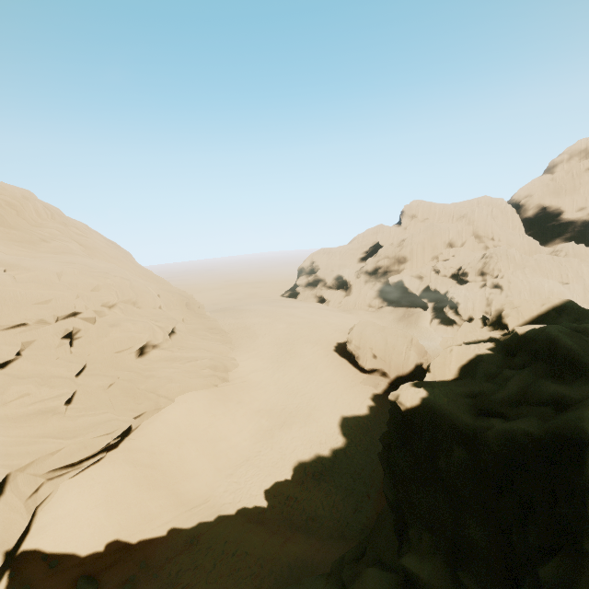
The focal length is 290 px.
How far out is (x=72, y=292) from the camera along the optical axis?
18.4 meters

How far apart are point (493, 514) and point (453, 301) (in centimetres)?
4767

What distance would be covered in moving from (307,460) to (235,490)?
5688 mm

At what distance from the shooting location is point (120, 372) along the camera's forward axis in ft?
65.8

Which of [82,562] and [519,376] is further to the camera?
[82,562]

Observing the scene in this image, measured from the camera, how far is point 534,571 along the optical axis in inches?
265

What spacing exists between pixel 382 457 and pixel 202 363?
63.9ft

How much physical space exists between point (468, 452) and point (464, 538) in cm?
214

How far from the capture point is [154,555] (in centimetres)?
1347

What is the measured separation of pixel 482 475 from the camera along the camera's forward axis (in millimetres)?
8312

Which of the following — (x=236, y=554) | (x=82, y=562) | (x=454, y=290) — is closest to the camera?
(x=82, y=562)

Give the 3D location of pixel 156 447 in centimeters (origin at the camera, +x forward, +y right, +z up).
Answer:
(1842, -861, -959)

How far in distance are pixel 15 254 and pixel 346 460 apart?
27254mm

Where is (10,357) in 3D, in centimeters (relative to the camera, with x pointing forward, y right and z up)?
(1453, -1401, -311)

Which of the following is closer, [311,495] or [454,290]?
[311,495]

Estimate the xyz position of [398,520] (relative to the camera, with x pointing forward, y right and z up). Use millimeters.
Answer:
(9344, 3285, -7168)

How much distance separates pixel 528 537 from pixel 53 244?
31.1 m

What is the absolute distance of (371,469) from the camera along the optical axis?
808 inches

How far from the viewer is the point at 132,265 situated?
33344mm

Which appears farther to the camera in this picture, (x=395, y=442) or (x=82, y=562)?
(x=82, y=562)

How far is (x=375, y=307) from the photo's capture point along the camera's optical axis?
69.8 m

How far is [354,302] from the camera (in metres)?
71.7

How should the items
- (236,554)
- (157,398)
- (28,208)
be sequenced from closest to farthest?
(236,554) < (157,398) < (28,208)
